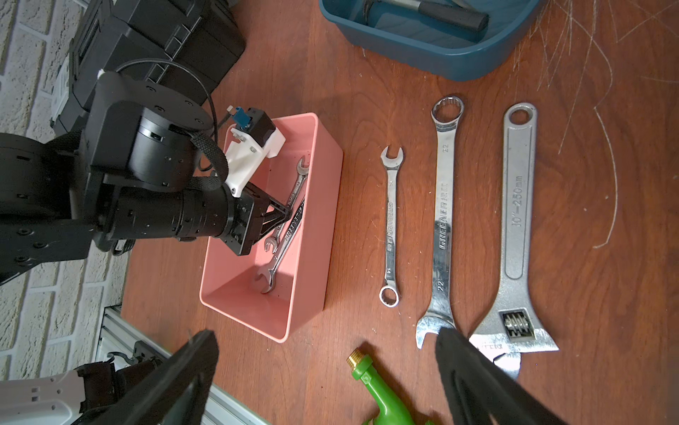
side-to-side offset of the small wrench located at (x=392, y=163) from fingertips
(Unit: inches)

2.9 in right

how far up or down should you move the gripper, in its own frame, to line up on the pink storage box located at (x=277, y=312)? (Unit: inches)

6.4 in down

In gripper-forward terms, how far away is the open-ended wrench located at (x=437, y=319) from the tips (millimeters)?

approx. 110 mm

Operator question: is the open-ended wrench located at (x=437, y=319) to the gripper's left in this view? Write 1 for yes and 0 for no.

0

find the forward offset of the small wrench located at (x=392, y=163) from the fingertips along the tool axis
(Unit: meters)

approx. 0.224 m

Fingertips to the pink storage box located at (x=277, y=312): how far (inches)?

approx. 9.5 in

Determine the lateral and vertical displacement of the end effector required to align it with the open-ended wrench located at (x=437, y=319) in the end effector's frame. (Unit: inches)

4.3 in right, 4.5 in down

